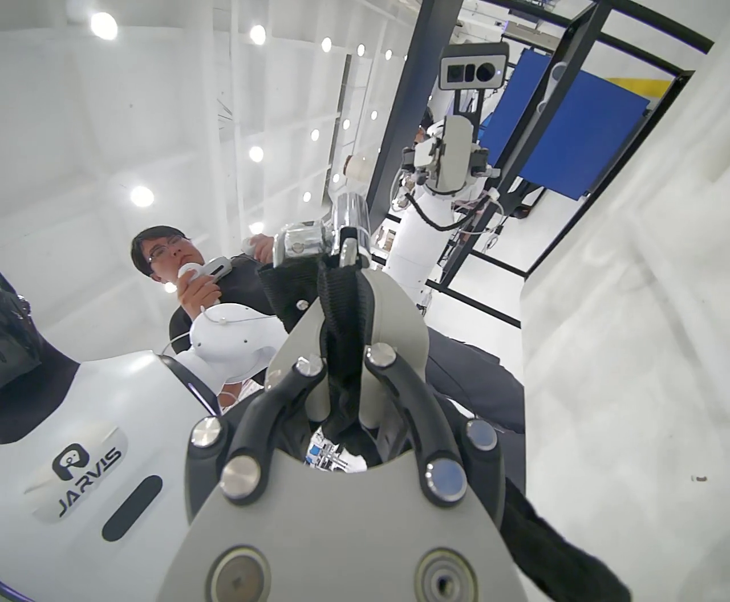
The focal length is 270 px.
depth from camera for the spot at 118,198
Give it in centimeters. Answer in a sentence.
The spot at 118,198 has a depth from the camera of 282.8 centimeters.
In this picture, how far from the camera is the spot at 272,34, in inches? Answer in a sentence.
The camera sees the spot at 272,34 at a depth of 136.2 inches.
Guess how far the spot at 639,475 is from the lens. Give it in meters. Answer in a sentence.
In camera coordinates, the spot at 639,475 has a depth of 0.216 meters.
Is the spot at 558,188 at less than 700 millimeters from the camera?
no
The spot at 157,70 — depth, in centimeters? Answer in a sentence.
The spot at 157,70 appears at a camera distance of 260.7 centimeters.
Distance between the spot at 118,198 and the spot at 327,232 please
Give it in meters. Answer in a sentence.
A string stretched from the spot at 118,198 to the spot at 327,232 would measure 3.870 meters.
